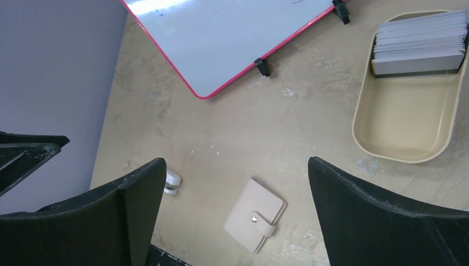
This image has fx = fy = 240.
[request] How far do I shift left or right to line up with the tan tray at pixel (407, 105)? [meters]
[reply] 0.230 m right.
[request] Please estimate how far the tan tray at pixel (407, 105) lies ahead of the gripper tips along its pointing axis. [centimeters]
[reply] 15.3 cm.
